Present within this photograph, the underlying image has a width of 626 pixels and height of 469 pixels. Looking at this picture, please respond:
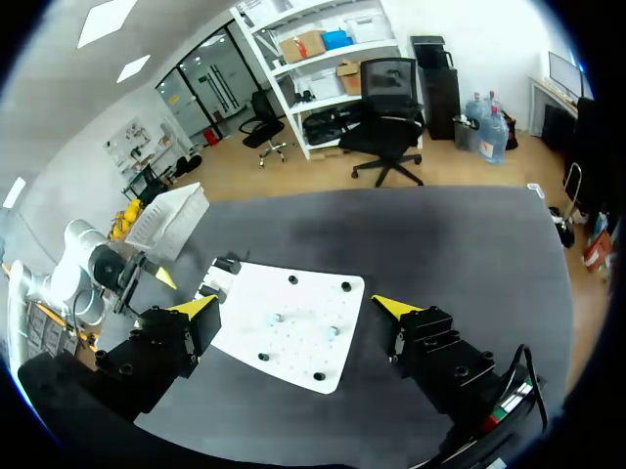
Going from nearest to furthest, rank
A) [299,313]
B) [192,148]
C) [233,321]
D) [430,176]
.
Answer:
[299,313], [233,321], [430,176], [192,148]

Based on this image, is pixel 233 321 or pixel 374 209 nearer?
pixel 233 321

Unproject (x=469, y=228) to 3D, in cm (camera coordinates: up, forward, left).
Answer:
(-0.1, 24.1, -25.7)

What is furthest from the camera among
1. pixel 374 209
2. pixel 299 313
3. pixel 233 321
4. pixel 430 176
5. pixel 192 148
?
pixel 192 148

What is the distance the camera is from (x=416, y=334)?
6.5 cm

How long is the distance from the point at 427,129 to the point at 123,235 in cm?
417.3

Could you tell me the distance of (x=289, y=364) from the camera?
8.59 inches

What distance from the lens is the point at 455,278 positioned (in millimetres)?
209

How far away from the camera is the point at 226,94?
337.4 centimetres

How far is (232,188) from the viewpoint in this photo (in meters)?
2.340

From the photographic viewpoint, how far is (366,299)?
247 millimetres

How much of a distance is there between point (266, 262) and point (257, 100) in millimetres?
2300

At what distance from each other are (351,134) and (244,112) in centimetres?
333.1

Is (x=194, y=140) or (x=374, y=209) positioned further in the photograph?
(x=194, y=140)

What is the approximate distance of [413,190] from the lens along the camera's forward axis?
33.6 centimetres

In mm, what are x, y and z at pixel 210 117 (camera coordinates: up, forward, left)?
(2486, 3876, 2044)

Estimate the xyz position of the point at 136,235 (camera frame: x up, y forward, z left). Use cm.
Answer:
(-3.1, 59.8, 62.1)

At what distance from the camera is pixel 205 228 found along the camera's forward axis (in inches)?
20.36

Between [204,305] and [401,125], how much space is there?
4.961 feet

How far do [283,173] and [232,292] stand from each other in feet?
6.238

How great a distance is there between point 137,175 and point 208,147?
2.230m

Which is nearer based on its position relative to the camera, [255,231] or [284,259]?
[284,259]

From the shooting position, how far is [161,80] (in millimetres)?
3019
